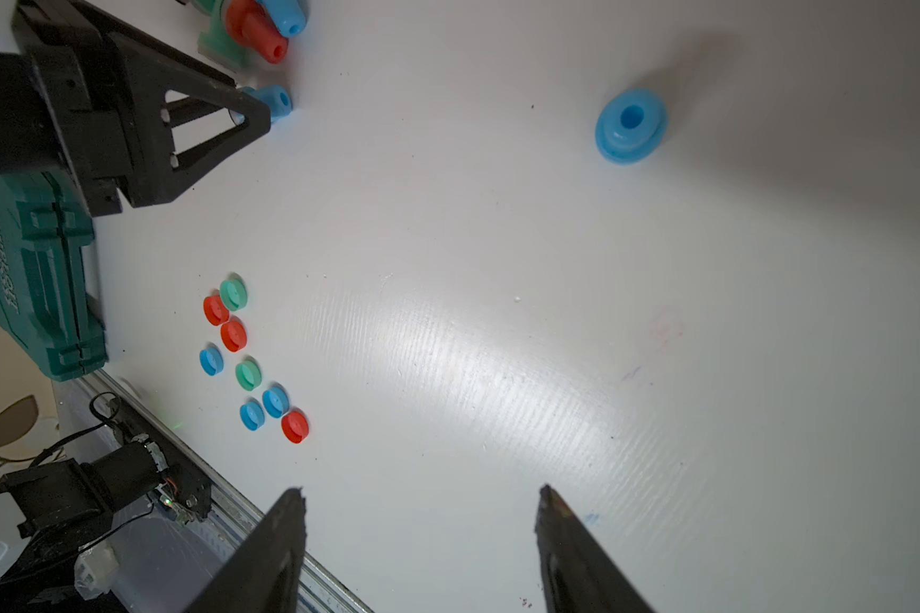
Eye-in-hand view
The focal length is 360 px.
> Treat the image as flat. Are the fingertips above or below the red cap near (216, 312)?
below
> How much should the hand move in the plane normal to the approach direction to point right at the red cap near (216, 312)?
18.8 cm to the left, then 5.7 cm down
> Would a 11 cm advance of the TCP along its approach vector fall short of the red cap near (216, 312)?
yes
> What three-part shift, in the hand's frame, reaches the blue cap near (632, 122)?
8.1 cm to the right, then 8.7 cm up, then 9.3 cm forward
